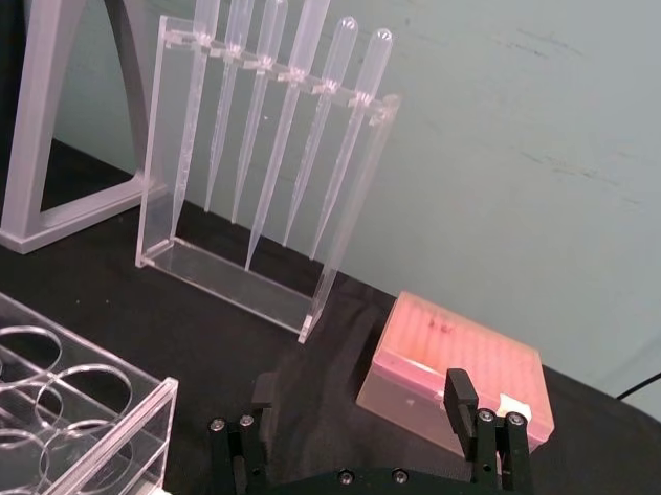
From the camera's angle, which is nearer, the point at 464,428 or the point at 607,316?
the point at 464,428

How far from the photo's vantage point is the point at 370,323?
367 millimetres

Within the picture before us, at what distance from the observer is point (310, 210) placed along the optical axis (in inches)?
30.22

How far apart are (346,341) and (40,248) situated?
0.854 ft

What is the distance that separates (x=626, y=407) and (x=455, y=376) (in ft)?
1.062

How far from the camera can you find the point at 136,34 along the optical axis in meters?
0.336

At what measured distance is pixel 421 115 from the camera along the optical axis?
623 mm

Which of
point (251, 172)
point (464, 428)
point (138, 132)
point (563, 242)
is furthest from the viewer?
point (251, 172)

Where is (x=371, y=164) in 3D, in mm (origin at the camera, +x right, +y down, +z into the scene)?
(27, -55, 276)

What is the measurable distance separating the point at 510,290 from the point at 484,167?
0.709ft

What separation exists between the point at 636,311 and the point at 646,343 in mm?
65

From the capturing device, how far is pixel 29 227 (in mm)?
315

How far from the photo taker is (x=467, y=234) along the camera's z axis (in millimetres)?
674

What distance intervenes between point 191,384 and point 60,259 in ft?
0.536

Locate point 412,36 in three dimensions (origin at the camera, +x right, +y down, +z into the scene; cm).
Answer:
(11.6, -30.1, 58.4)

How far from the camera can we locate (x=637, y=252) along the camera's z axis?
60.4cm

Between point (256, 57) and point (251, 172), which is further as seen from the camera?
point (251, 172)

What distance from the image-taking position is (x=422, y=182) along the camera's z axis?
662 mm

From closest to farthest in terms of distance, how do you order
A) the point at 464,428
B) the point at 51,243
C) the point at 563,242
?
the point at 464,428 < the point at 51,243 < the point at 563,242

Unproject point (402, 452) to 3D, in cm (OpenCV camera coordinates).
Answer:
(4.7, 13.4, 26.6)

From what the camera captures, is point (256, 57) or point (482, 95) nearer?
point (256, 57)

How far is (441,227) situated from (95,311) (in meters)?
0.532

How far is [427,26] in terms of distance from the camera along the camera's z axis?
0.572 meters
